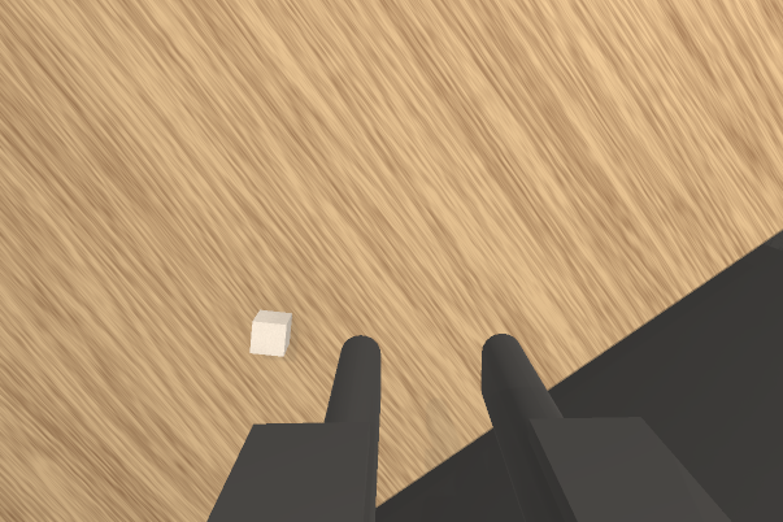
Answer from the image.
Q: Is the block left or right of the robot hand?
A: left
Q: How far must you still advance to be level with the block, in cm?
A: 14.1 centimeters
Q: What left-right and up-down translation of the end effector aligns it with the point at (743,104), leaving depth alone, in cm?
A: right 17.5 centimeters / up 7.8 centimeters
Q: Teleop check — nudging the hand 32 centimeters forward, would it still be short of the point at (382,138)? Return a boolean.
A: false
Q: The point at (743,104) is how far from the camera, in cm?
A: 30.9 centimeters
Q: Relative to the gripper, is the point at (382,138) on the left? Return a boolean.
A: true
